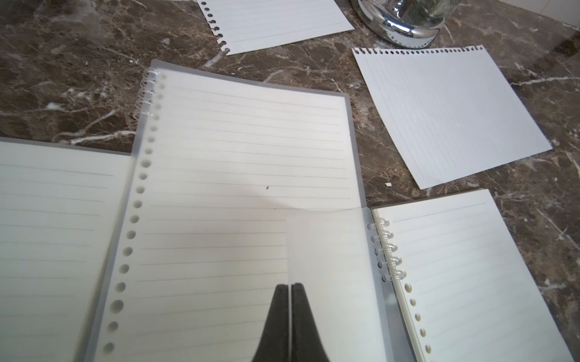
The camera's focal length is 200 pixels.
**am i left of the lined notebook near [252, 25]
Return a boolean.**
False

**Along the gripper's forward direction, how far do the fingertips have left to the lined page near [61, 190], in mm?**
Around 55 mm.

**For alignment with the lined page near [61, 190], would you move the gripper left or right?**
Left.

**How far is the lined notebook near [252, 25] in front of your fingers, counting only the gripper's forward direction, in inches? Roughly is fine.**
Around 9 in.

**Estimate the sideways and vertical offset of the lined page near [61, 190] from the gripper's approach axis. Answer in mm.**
Left: 150 mm, then up: 22 mm.

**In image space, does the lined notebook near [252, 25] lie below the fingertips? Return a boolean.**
False.

